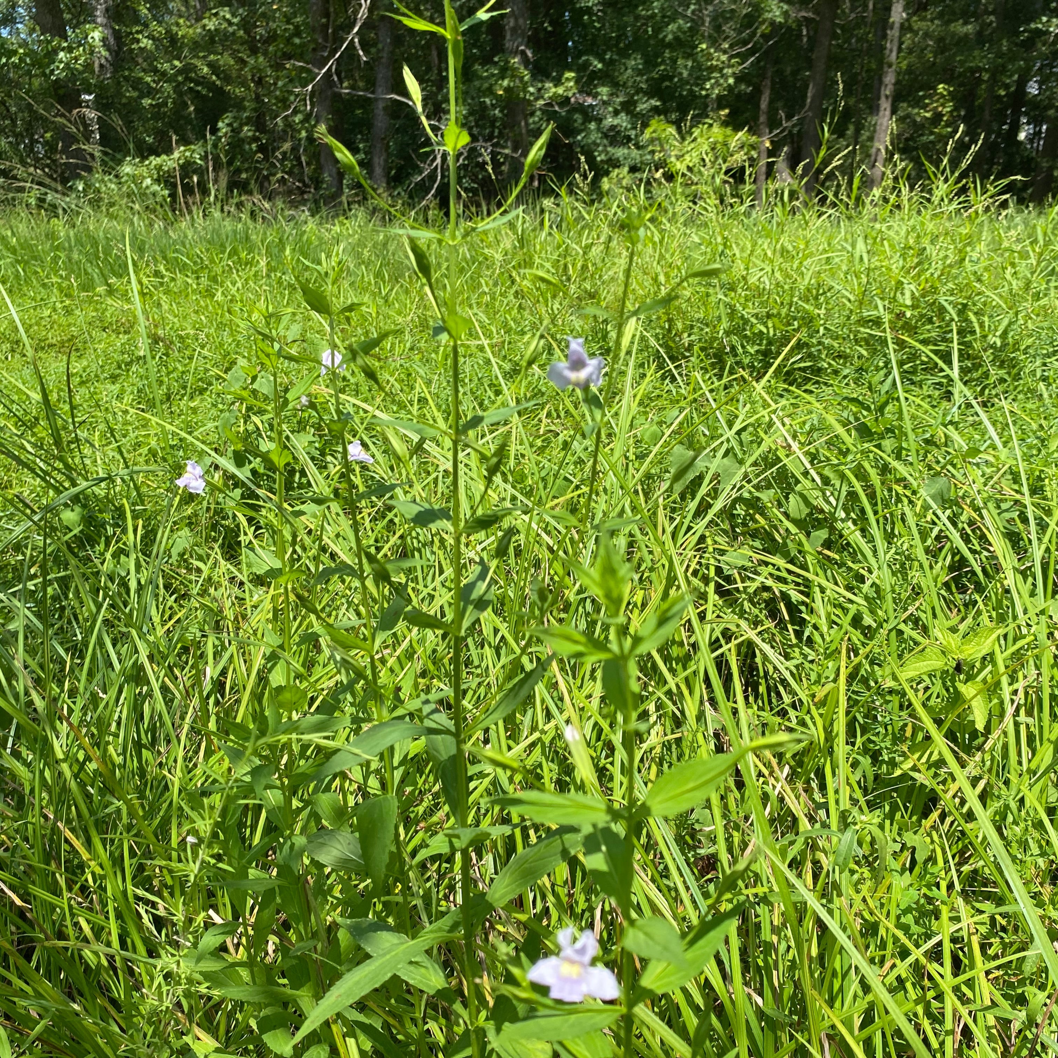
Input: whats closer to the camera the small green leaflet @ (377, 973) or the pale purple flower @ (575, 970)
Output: the pale purple flower
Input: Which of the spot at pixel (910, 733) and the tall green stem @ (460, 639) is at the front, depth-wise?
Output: the tall green stem @ (460, 639)
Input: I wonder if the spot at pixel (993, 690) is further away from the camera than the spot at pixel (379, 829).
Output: yes
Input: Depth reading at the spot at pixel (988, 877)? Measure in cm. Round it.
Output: about 61 centimetres
